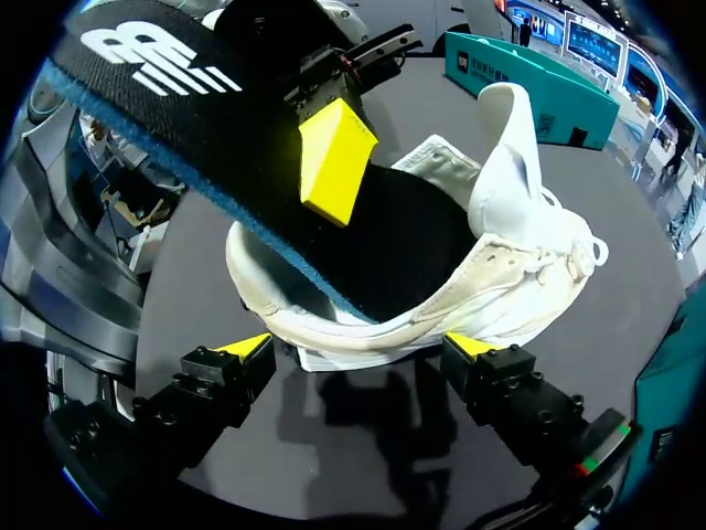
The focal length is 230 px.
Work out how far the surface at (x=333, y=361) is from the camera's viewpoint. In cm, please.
15.6 cm from the camera.
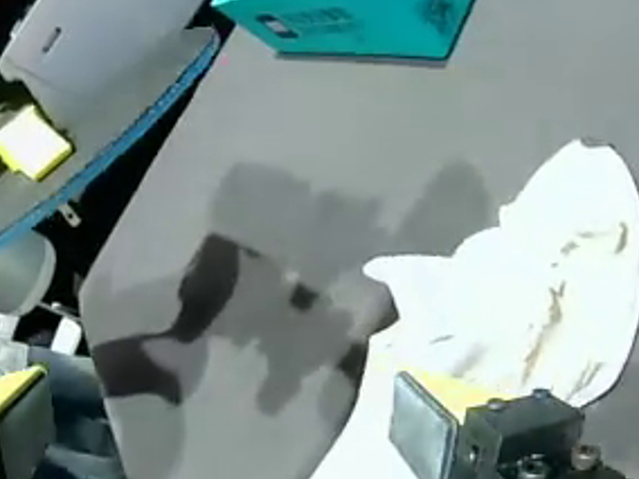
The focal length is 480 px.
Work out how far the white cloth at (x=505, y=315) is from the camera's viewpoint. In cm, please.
21.6 cm from the camera.
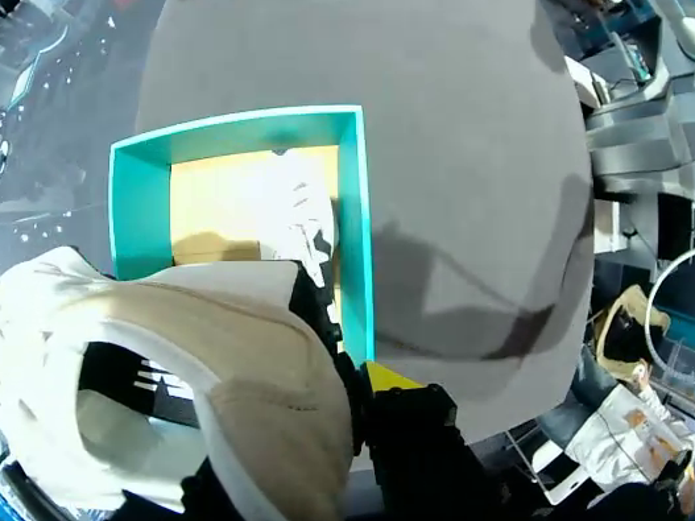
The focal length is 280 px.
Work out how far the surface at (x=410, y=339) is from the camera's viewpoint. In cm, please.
45.2 cm from the camera.
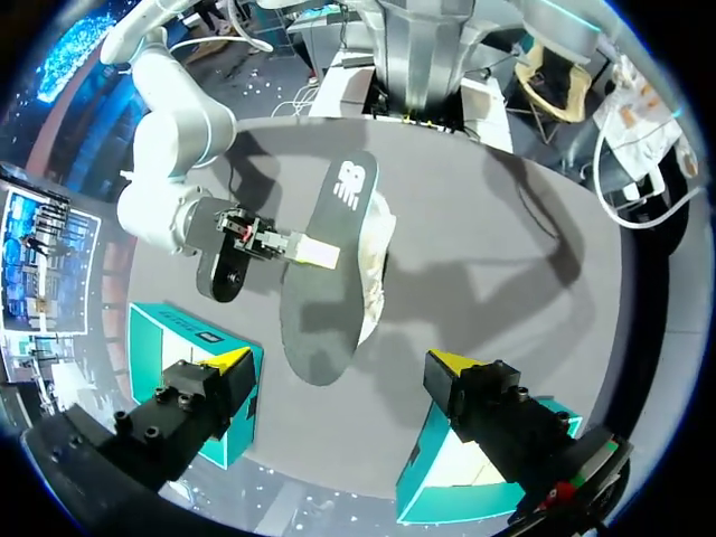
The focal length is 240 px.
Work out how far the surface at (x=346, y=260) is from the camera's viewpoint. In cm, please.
23.9 cm from the camera.
